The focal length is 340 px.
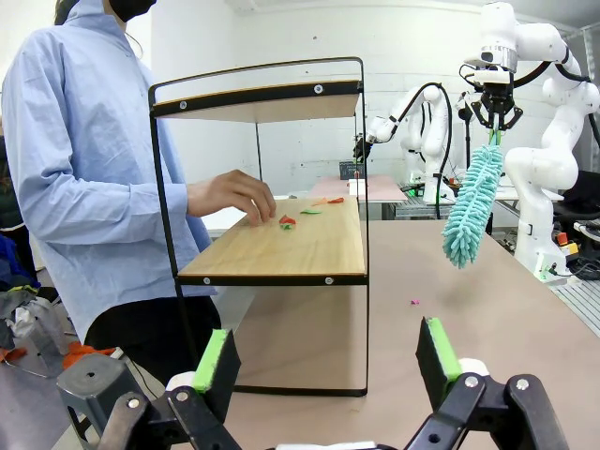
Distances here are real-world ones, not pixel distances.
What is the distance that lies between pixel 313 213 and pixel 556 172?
0.695m

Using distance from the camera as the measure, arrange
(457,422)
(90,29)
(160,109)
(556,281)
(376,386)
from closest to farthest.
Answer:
(457,422)
(160,109)
(376,386)
(90,29)
(556,281)

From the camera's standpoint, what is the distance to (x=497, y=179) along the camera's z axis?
537 mm

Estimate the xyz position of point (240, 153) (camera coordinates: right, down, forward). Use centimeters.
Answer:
(-67.1, -89.8, 328.1)

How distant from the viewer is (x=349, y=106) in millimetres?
338

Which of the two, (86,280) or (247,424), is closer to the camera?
(247,424)

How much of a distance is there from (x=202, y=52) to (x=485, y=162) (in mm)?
2514

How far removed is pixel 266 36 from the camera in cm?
314.4

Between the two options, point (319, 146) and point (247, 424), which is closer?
point (247, 424)

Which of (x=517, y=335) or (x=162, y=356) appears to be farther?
(x=162, y=356)

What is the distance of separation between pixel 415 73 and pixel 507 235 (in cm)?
197.5

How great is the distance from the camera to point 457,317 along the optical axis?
51.1cm

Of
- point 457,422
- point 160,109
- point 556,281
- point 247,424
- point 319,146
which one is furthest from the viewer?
point 319,146

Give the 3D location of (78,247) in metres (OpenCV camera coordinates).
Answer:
(-0.341, 0.007, 0.426)

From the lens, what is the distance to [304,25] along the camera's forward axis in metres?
3.095

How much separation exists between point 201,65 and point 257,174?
149.8 cm

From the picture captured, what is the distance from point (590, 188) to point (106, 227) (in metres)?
2.932

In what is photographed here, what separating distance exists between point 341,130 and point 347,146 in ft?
0.586

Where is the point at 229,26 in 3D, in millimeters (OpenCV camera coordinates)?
(-764, -2116, 2799)

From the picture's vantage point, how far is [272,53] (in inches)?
126.11

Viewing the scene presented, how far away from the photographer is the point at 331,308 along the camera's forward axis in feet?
1.909

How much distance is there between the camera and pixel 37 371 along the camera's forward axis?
1.445m

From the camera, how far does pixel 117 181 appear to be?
1.510ft
